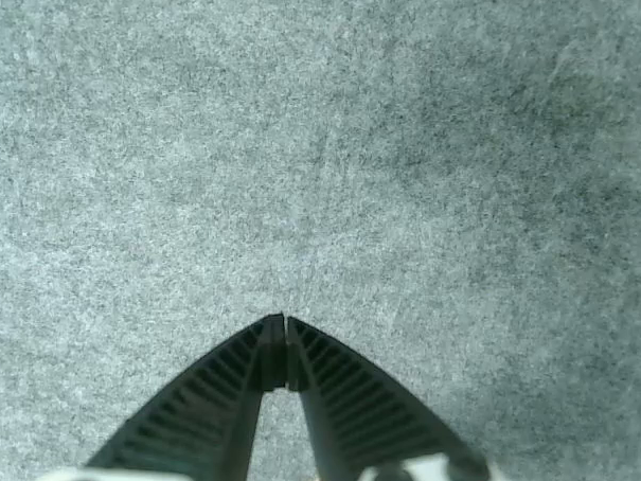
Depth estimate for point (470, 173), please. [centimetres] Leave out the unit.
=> 22
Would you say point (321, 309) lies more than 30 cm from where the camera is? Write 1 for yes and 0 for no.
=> 0
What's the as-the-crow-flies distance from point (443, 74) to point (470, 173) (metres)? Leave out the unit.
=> 0.05
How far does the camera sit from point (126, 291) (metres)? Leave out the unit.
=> 0.24
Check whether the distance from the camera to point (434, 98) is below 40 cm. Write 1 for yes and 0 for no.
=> 1
